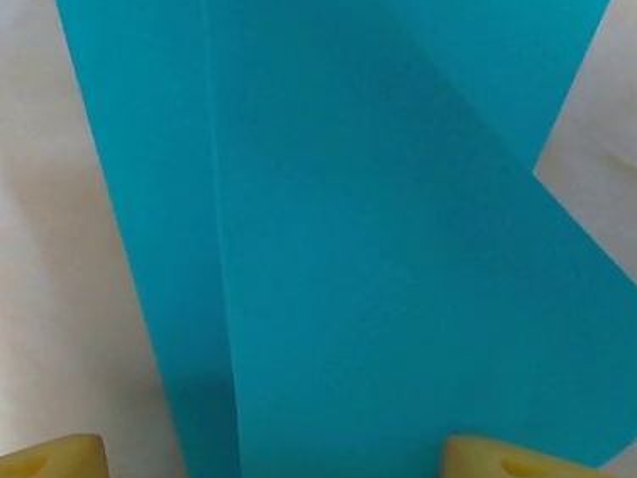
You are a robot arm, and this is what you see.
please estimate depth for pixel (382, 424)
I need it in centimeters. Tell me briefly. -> 10.6 cm, roughly.
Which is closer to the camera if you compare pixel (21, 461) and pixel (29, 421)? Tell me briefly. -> Pixel (21, 461), I think.
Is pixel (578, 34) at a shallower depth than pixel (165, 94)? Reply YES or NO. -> NO
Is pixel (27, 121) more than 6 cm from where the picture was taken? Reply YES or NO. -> YES
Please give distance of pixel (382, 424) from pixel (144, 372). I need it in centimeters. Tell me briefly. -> Roughly 4.2 cm in a straight line.
